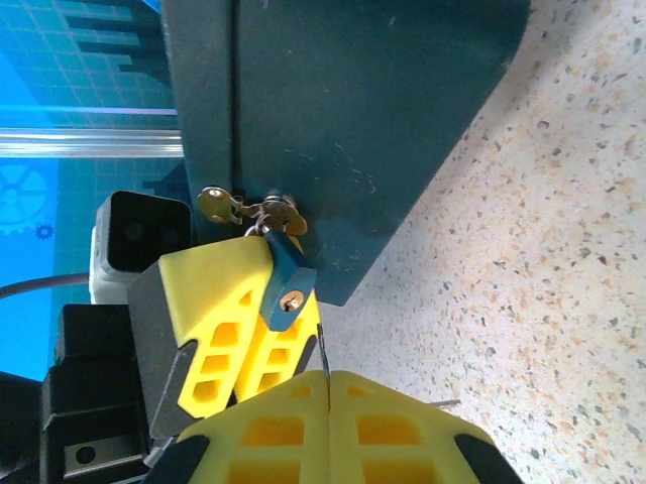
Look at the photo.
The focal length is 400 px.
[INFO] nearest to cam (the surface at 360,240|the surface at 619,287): the surface at 619,287
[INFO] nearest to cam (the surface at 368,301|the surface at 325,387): the surface at 325,387
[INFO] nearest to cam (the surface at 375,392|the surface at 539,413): the surface at 375,392
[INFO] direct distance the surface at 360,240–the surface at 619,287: 0.08 m
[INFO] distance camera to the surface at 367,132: 0.10 m
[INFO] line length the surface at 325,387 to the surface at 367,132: 0.06 m
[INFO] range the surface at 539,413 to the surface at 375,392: 0.09 m
